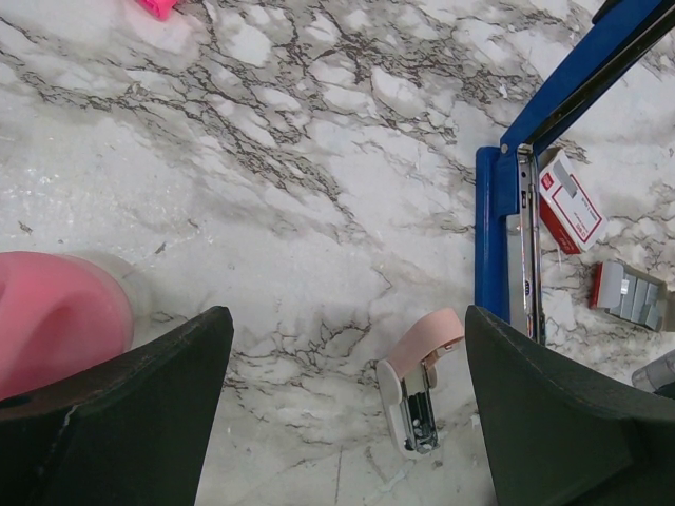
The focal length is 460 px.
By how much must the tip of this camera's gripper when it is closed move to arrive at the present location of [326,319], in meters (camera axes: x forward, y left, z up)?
(0.108, 0.009, -0.017)

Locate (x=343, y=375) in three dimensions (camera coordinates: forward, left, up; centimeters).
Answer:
(25.9, -0.4, -7.0)

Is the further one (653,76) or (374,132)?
(653,76)

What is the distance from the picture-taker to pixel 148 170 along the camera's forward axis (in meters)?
0.23

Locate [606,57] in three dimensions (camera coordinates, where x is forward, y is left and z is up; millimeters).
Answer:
(213, -131, 95)

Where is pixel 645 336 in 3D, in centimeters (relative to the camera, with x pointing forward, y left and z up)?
(35.2, -25.2, -6.8)

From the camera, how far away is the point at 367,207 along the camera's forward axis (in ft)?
0.88

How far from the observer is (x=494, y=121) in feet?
1.00

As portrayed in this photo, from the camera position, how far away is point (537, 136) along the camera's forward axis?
0.27 meters

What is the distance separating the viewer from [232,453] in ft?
0.78

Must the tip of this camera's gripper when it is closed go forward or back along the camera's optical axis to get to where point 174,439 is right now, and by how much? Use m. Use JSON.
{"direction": "back", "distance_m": 0.043}

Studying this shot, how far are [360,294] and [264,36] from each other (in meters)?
0.15

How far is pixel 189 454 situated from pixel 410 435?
0.17 meters

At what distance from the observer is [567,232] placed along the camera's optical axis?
0.30 meters

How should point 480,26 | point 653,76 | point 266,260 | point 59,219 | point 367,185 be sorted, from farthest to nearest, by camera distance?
point 653,76 > point 480,26 > point 367,185 > point 266,260 > point 59,219

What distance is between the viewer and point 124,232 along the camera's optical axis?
0.22 m

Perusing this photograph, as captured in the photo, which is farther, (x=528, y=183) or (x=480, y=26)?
(x=480, y=26)

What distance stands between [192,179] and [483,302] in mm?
187

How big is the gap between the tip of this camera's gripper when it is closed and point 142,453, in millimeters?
73

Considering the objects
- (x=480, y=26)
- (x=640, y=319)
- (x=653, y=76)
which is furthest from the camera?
(x=653, y=76)

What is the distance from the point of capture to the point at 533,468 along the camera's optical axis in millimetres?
87

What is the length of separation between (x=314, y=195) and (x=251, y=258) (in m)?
0.05

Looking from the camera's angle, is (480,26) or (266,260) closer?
(266,260)

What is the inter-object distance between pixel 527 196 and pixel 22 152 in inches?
10.44

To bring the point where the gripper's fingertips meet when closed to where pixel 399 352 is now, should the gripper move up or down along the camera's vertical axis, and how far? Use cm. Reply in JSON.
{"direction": "down", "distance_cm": 3.1}

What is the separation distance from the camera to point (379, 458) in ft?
0.87

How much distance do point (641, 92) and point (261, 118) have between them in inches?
12.57
